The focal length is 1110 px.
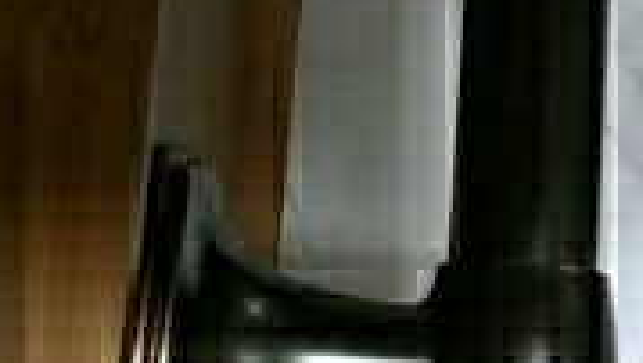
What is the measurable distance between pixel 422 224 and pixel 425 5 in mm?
46

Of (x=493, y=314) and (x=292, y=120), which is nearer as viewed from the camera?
(x=493, y=314)

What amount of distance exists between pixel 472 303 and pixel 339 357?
1.6 cm

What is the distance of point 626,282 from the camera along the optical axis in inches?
8.84

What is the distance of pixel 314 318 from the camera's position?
12.1cm

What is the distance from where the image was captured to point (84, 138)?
101 mm

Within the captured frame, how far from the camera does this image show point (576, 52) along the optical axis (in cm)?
12.7

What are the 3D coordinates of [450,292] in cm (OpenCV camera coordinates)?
(1.5, 1.3, 12.6)

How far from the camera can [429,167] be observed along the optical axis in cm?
22.9

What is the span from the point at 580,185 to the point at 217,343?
0.044 metres

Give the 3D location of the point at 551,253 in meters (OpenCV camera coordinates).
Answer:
(0.026, 0.008, 0.124)

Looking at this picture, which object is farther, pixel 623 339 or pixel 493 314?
pixel 623 339

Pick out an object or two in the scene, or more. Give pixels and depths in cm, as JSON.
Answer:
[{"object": "dark metal bar handle", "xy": [526, 170], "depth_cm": 12.5}]

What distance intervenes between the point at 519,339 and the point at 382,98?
0.116 m

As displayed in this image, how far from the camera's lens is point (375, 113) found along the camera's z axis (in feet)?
0.757

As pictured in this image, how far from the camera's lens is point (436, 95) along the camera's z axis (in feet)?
0.758

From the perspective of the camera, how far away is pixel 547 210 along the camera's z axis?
4.89 inches
